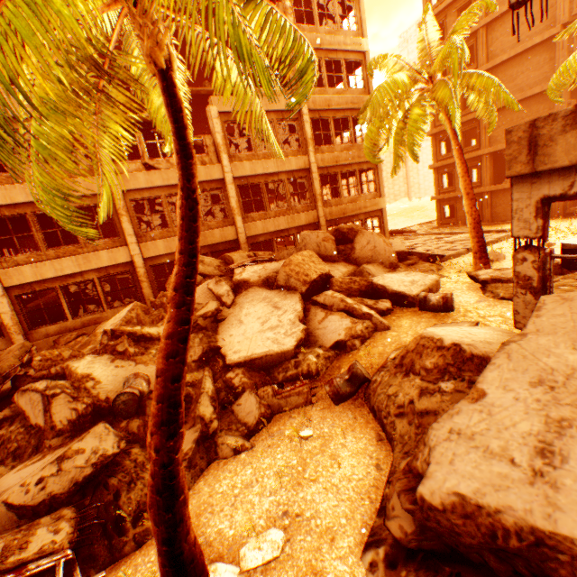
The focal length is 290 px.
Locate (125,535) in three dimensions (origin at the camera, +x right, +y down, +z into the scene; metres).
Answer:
(-2.30, 3.49, 4.08)

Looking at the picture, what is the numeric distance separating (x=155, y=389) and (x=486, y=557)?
319 centimetres

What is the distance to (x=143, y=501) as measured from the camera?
4457 mm

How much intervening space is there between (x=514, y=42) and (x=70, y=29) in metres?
30.8

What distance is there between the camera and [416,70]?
47.8 ft

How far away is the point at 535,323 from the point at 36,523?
6.35 meters

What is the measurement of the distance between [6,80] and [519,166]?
565cm

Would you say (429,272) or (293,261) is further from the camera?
(429,272)

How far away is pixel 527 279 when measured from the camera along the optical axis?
173 inches

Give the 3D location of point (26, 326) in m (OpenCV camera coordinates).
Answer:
(-10.67, 1.56, 11.75)

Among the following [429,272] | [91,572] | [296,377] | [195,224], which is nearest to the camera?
[195,224]

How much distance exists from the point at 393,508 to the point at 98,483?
4.21 meters

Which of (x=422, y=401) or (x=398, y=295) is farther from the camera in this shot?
(x=398, y=295)

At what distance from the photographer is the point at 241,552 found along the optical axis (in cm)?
336

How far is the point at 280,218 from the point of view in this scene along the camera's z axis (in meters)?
15.9

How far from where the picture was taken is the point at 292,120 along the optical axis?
1567 centimetres

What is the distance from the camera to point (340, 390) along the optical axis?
6.02 meters

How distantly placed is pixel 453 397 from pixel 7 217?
50.9 feet

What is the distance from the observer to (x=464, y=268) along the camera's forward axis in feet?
40.6

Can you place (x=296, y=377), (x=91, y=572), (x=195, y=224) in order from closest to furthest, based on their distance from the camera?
(x=195, y=224) → (x=91, y=572) → (x=296, y=377)

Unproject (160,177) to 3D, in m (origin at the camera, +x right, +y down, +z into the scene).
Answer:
(-5.78, -5.05, 13.08)

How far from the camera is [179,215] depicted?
3.41 m

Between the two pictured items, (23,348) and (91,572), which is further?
(23,348)
